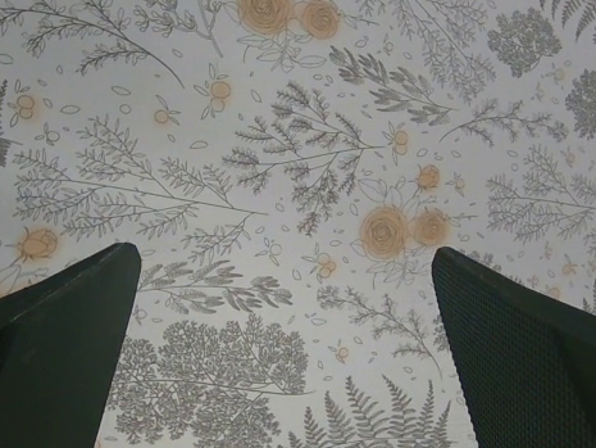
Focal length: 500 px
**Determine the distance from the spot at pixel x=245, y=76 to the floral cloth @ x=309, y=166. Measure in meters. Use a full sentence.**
As the crow flies, the spot at pixel x=245, y=76 to the floral cloth @ x=309, y=166 is 0.08 m.

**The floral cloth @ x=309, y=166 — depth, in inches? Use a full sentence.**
In this image, the depth of the floral cloth @ x=309, y=166 is roughly 14 in.

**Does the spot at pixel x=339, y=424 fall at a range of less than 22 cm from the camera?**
No.

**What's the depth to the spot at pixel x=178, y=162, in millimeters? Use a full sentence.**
Seen from the camera, the spot at pixel x=178, y=162 lies at a depth of 320 mm.

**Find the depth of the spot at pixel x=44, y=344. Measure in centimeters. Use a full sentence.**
The distance from the camera to the spot at pixel x=44, y=344 is 10 cm.

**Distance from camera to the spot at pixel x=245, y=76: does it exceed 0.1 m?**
Yes.

